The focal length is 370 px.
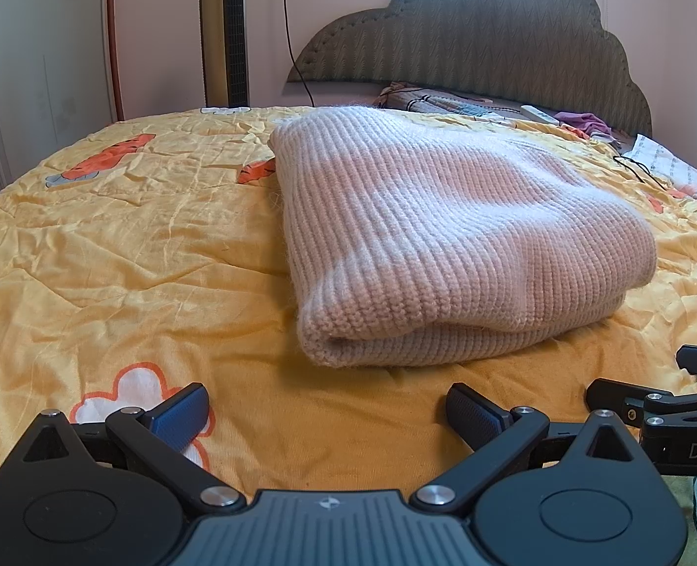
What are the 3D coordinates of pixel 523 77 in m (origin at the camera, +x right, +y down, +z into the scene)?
(0.775, -0.905, 1.306)

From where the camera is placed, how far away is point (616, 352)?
0.545ft

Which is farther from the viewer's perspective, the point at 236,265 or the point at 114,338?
the point at 236,265

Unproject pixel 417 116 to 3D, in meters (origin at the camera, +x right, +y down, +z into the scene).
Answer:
(0.133, -0.316, 0.644)

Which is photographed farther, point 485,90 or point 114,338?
point 485,90

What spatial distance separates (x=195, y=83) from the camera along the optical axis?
118.6 centimetres

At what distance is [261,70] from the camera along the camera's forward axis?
47.25 inches

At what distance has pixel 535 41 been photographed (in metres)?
1.204

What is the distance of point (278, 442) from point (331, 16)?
1447 millimetres

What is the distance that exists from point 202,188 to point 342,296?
0.793 feet

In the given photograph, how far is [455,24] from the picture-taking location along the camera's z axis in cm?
115.8

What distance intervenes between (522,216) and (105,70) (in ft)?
5.012

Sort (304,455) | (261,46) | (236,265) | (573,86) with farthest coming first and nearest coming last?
(573,86)
(261,46)
(236,265)
(304,455)

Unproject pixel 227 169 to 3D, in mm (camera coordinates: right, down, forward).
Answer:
(-120, -115, 345)

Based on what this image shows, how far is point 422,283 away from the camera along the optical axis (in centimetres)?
11.9

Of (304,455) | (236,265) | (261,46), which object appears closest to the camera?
(304,455)

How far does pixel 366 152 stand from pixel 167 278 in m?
0.131

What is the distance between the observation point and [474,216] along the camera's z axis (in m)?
0.160

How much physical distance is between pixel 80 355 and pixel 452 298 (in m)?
0.167

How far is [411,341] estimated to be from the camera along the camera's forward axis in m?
0.137

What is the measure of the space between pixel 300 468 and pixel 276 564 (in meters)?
0.079

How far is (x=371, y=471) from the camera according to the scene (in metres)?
0.118

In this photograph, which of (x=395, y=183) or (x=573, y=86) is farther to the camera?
(x=573, y=86)
